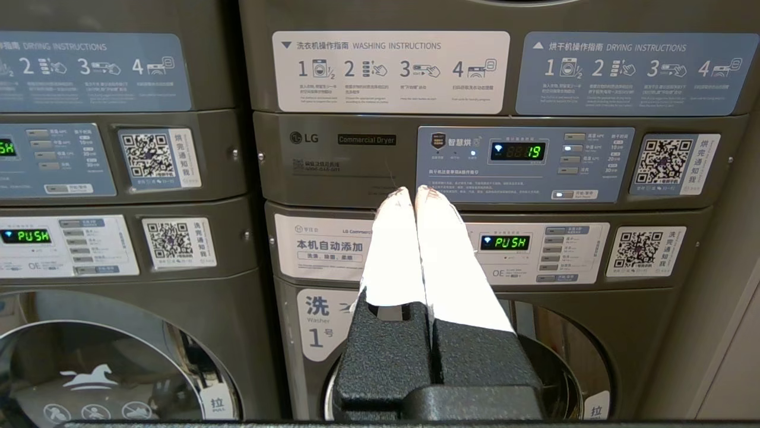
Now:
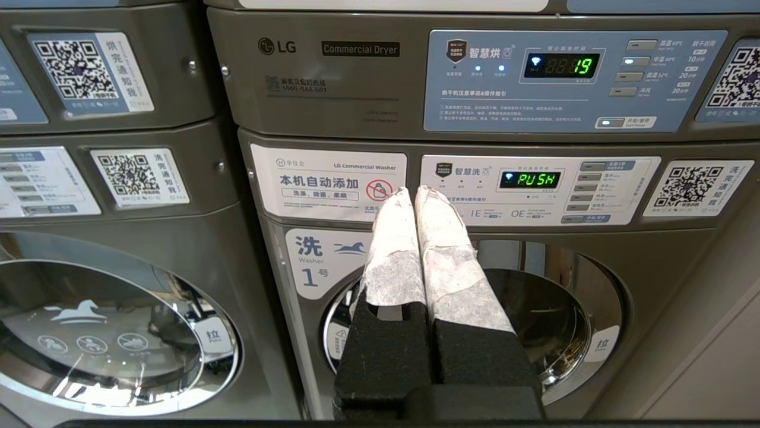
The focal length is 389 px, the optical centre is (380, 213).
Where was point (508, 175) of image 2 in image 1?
[486, 238]
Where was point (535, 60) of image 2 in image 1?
[498, 147]
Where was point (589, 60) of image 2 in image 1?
[538, 148]
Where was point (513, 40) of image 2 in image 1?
[480, 133]
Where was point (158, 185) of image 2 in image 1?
[192, 249]
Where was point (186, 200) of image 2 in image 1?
[214, 263]
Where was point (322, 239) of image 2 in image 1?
[329, 299]
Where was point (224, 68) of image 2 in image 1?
[261, 154]
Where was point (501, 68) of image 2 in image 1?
[472, 153]
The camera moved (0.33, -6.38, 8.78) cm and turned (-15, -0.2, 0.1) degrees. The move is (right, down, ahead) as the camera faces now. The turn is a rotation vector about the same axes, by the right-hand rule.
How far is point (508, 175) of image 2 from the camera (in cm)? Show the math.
Same point in image 1: (486, 238)
Lens distortion: small
With the camera's turn undone = (486, 238) rotated by (15, 0.2, -0.1) degrees = (489, 135)
Shift in y = 135 − 175 = -40 px
Pixels from centre = 135 − 213 = -78 px
Depth = (focal length × move down − pixels from centre × move ahead) / shift = (389 × (-6.38) − (-78) × 8.78) / (-40) = (-2481.82 − (-684.84)) / (-40) = -1796.98 / (-40) = 44.9 cm
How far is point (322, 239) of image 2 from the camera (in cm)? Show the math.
Same point in image 1: (329, 299)
Lens distortion: small
With the camera's turn undone = (329, 299) rotated by (15, 0.2, -0.1) degrees = (332, 196)
Shift in y = 196 − 239 = -43 px
Pixels from centre = 196 − 213 = -17 px
Depth = (focal length × move down − pixels from centre × move ahead) / shift = (389 × (-6.38) − (-17) × 8.78) / (-43) = (-2481.82 − (-149.26)) / (-43) = -2332.56 / (-43) = 54.2 cm
